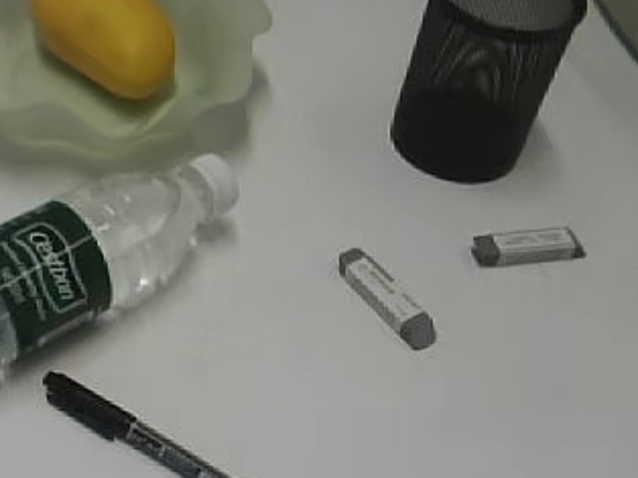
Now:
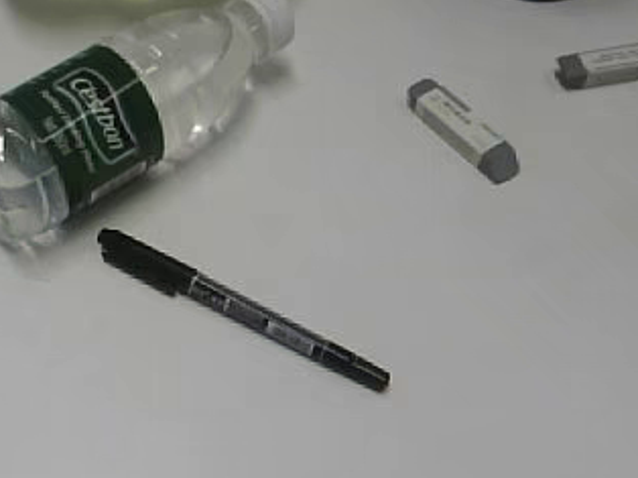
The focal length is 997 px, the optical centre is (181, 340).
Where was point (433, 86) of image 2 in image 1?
[361, 255]
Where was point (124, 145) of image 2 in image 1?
[75, 296]
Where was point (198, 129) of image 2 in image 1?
[144, 282]
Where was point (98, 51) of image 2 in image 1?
[56, 207]
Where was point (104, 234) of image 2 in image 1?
[50, 377]
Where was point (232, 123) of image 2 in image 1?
[176, 276]
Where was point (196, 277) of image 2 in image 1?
[134, 424]
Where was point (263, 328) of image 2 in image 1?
[194, 477]
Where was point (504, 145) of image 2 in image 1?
[423, 315]
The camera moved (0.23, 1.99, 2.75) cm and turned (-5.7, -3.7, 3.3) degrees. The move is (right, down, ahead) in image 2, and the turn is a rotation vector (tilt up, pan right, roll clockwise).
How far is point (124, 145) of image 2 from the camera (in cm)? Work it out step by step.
Match in image 1: (75, 296)
Lens distortion: small
With the camera's turn undone = (75, 296) rotated by (5.7, 3.7, -3.3) degrees = (134, 201)
Disparity in y = 201 − 145 = 56 px
Pixels from centre = 201 − 340 = -139 px
Depth = (focal length × move down − pixels from centre × move ahead) / disparity = (997 × 1.99 − (-139) × 2.75) / 56 = (1984.03 − (-382.25)) / 56 = 2366.28 / 56 = 42.3 cm
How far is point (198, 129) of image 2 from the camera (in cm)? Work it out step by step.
Match in image 1: (144, 282)
Lens distortion: small
With the camera's turn undone = (144, 282) rotated by (5.7, 3.7, -3.3) degrees = (202, 182)
Disparity in y = 182 − 129 = 53 px
Pixels from centre = 182 − 340 = -158 px
Depth = (focal length × move down − pixels from centre × move ahead) / disparity = (997 × 1.99 − (-158) × 2.75) / 53 = (1984.03 − (-434.5)) / 53 = 2418.53 / 53 = 45.6 cm
